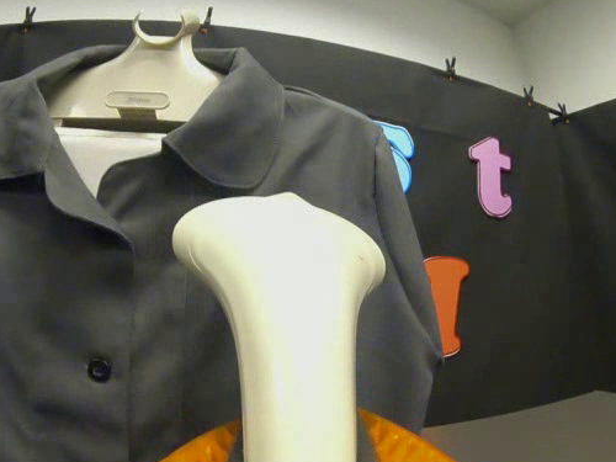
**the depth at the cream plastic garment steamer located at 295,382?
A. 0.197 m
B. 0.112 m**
B

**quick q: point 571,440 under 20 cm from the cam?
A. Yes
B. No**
B

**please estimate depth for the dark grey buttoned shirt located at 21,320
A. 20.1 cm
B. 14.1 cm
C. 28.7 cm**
A

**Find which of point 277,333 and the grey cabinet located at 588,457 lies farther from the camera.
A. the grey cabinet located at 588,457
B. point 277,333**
A

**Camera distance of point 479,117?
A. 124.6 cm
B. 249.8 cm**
A

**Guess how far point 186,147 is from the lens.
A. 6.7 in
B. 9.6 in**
B

